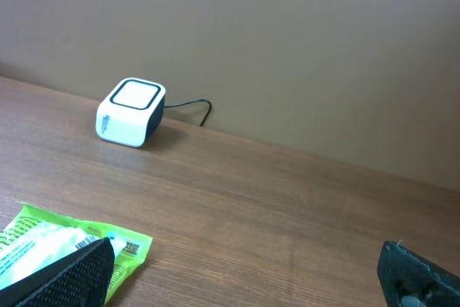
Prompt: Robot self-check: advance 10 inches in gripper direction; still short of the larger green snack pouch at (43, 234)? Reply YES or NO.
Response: NO

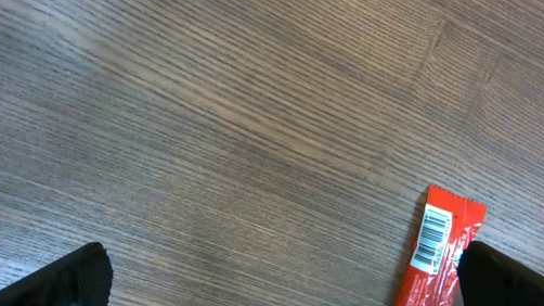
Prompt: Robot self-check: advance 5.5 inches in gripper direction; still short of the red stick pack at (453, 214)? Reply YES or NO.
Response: NO

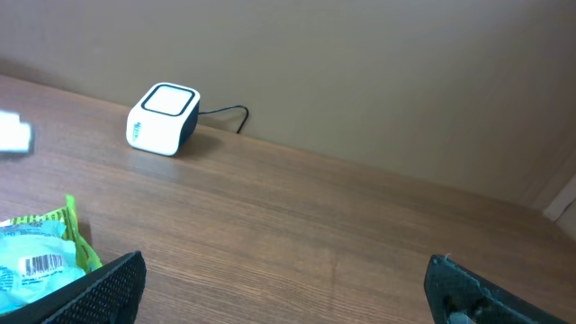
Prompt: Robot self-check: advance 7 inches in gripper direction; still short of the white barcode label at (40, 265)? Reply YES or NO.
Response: NO

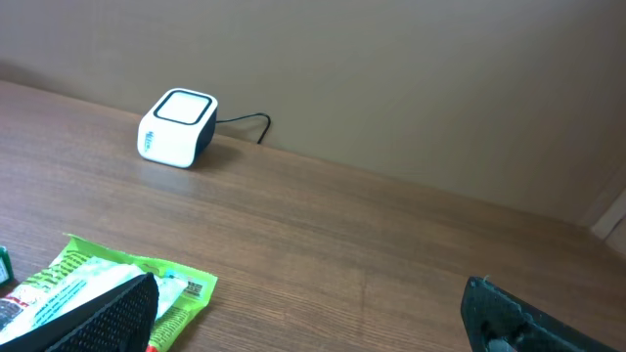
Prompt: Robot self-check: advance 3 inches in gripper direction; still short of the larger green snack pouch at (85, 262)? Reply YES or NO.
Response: YES

